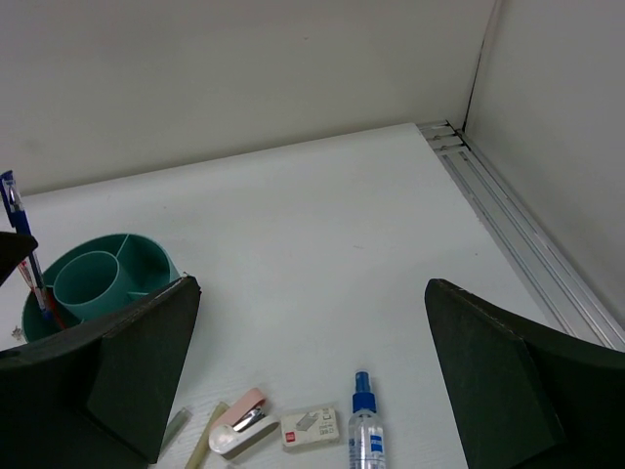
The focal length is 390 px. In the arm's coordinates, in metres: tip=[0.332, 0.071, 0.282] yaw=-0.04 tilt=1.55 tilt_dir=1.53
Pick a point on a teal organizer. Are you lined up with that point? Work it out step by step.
Teal organizer: pixel (107, 273)
Where the gripper would land, going straight down: (331, 440)
Offset right in the picture ≈ -0.227 m
Offset up in the picture ≈ 0.143 m
Picture right, in the arm's axes = (cos(yaw), sin(yaw)) = (cos(-0.04), sin(-0.04)) = (0.999, -0.040)
Picture up, in the arm's axes = (-sin(yaw), cos(yaw)) = (0.040, 0.999)
Move = offset right × picture right + offset up × picture up = -0.227 × (0.999, -0.040) + 0.143 × (0.040, 0.999) = (-0.221, 0.152) m
Goal = tip + move = (0.332, 0.071) + (-0.221, 0.152) = (0.111, 0.223) m
Length of the move = √((-0.221)² + 0.152²) = 0.268 m
Lined up (within 0.02 m)? 0.268 ≥ 0.02, so no
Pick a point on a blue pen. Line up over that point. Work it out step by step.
Blue pen: pixel (37, 288)
Where the gripper would land, going straight down: (331, 440)
Offset right in the picture ≈ -0.287 m
Offset up in the picture ≈ 0.120 m
Picture right, in the arm's axes = (cos(yaw), sin(yaw)) = (cos(-0.04), sin(-0.04)) = (0.999, -0.040)
Picture up, in the arm's axes = (-sin(yaw), cos(yaw)) = (0.040, 0.999)
Move = offset right × picture right + offset up × picture up = -0.287 × (0.999, -0.040) + 0.120 × (0.040, 0.999) = (-0.282, 0.131) m
Goal = tip + move = (0.332, 0.071) + (-0.282, 0.131) = (0.050, 0.202) m
Length of the move = √((-0.282)² + 0.131²) = 0.311 m
Lined up to begin with (within 0.02 m)? 0.311 ≥ 0.02, so no
